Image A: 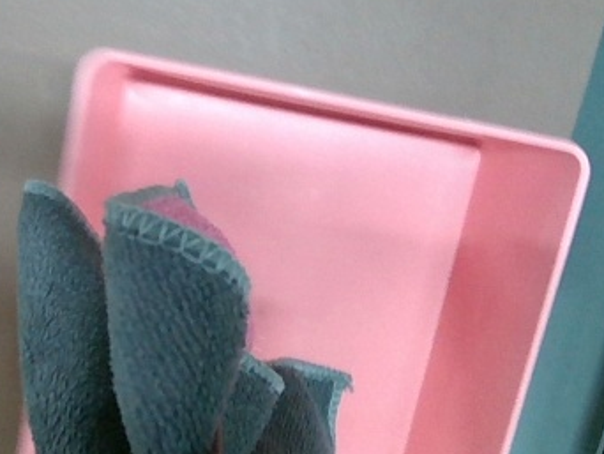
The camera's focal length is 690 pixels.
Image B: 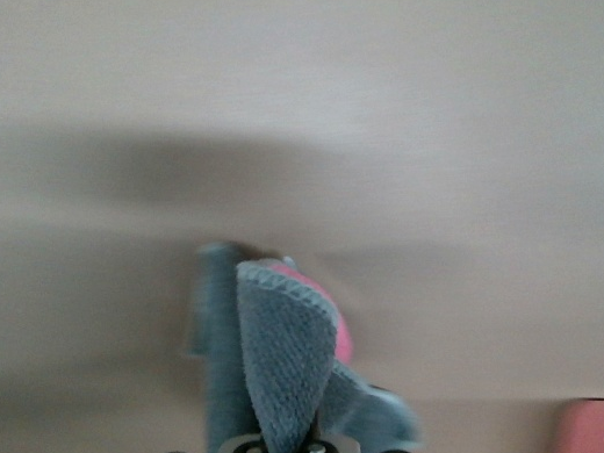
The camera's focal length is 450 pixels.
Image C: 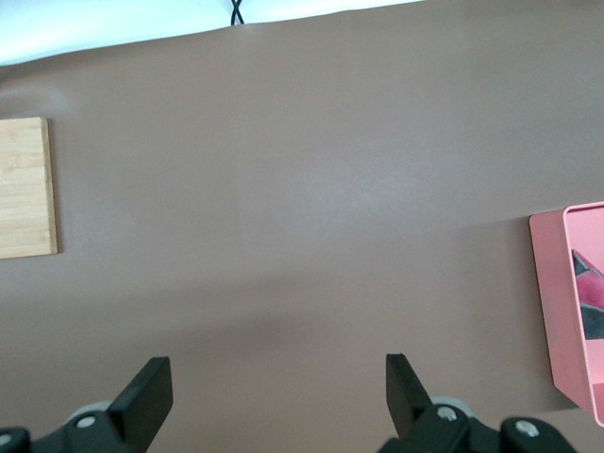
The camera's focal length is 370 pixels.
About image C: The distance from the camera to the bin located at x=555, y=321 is 58.1 cm.
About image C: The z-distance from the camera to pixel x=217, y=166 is 63.5 cm.
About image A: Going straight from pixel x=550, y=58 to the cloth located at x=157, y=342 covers 36.7 cm.
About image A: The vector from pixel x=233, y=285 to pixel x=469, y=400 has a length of 30.7 cm.
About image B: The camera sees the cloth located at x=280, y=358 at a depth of 12.6 cm.
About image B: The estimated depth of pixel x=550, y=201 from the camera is 23.9 cm.
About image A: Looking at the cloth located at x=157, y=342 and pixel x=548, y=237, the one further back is pixel x=548, y=237.
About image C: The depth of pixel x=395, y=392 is 13.6 cm.
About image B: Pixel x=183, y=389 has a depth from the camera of 23.9 cm.
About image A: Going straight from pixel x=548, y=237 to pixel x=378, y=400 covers 16.5 cm.
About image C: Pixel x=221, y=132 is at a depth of 63.5 cm.
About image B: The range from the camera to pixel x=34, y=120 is 21.3 cm.
